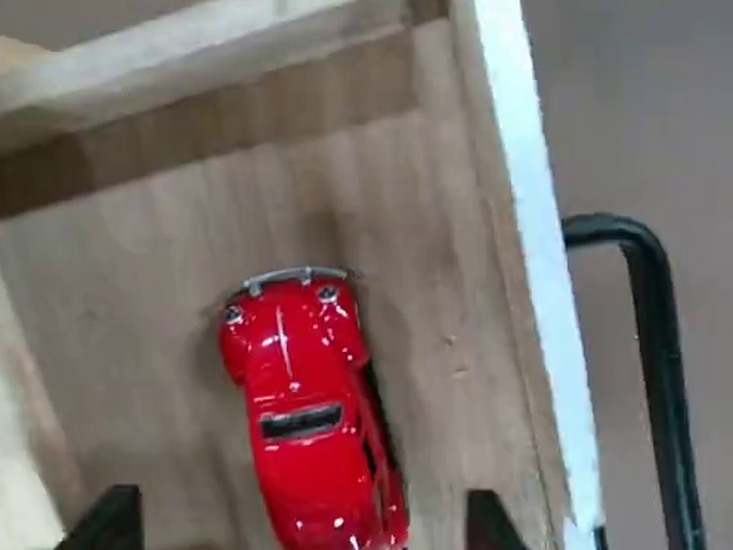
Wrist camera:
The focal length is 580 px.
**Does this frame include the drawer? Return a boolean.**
true

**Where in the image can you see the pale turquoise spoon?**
The camera can't see the pale turquoise spoon from here.

